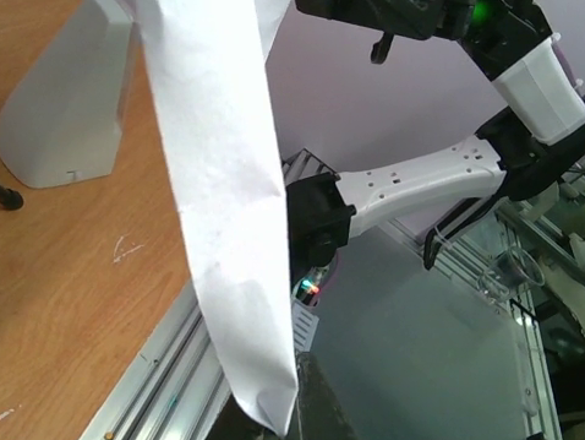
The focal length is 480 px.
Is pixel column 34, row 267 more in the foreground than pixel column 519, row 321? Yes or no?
Yes.
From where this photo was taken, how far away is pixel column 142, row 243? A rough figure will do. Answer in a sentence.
Seen from the camera, pixel column 142, row 243 lies at a depth of 53 centimeters.
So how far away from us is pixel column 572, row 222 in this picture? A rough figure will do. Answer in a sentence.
As far as I can tell, pixel column 572, row 222 is 139 centimeters from the camera.
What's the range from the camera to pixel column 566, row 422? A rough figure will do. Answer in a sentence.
As far as I can tell, pixel column 566, row 422 is 135 centimeters from the camera.
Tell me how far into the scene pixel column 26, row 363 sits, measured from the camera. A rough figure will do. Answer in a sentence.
From the lens, pixel column 26, row 363 is about 39 centimeters away.
